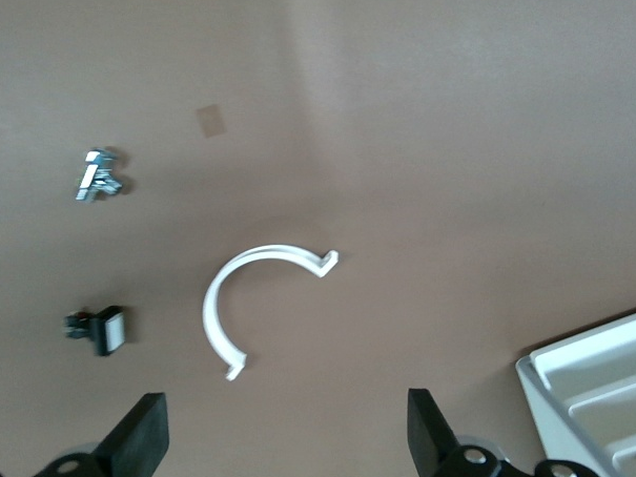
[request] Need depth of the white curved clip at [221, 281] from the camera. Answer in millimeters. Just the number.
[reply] 456
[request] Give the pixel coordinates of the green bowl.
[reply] Green bowl not visible
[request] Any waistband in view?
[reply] No
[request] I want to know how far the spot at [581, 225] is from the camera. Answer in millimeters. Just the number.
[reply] 461
